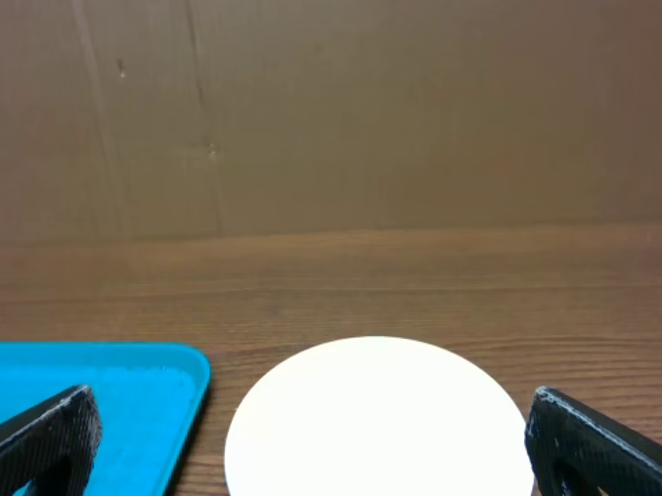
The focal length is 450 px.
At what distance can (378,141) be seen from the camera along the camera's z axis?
0.558 meters

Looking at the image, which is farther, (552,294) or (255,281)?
(255,281)

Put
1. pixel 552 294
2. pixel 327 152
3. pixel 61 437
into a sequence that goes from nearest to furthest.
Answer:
pixel 61 437 < pixel 552 294 < pixel 327 152

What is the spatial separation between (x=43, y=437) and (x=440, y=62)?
0.535 metres

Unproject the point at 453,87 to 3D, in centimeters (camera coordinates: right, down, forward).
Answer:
(14.2, -18.8, 52.7)

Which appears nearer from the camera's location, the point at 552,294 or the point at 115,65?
the point at 552,294

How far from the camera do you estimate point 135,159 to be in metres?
0.584

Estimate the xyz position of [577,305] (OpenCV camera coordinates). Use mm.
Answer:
(231, 54, 430)

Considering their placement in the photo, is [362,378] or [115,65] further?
[115,65]

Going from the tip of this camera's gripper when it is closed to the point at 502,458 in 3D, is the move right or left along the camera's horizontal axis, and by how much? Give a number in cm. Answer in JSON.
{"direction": "right", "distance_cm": 10.7}

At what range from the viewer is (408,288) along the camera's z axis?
1.551ft

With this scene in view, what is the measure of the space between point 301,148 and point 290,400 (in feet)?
1.118

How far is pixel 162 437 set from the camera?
310 mm

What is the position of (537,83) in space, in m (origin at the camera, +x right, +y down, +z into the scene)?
(0.235, -0.189, 0.519)

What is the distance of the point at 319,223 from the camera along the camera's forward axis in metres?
0.608

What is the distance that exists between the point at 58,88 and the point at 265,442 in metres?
0.518

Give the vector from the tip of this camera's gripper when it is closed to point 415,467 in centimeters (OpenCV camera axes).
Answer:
(5.7, 10.1, 18.3)

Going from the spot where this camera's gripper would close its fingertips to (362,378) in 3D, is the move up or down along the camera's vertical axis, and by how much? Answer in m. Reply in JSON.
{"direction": "down", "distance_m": 0.064}

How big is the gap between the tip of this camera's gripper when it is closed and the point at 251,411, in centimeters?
22.9

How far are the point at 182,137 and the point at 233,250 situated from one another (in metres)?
0.160

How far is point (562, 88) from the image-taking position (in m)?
0.520

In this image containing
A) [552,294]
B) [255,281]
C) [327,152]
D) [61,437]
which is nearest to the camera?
[61,437]

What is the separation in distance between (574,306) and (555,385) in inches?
4.64

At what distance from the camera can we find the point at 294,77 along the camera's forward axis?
1.748ft

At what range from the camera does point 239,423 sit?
0.292m

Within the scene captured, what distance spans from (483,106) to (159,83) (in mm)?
394

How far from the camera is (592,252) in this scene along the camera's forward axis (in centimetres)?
51.8
